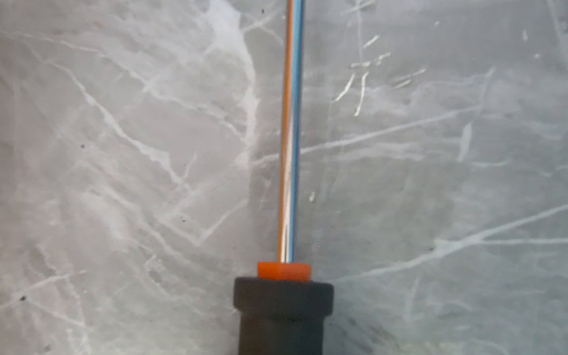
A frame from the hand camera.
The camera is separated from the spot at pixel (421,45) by 11.8 centimetres.
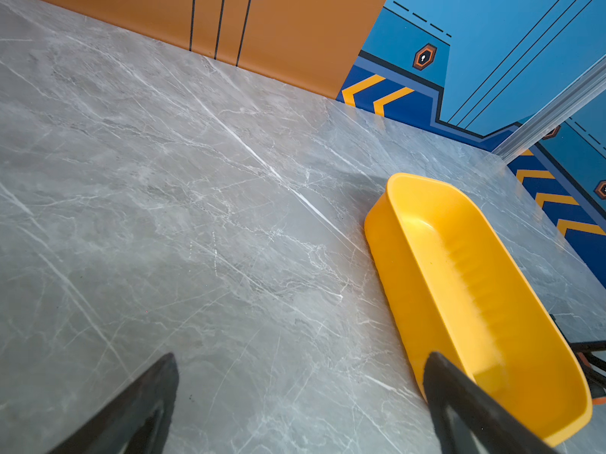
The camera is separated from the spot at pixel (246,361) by 18.4 centimetres.
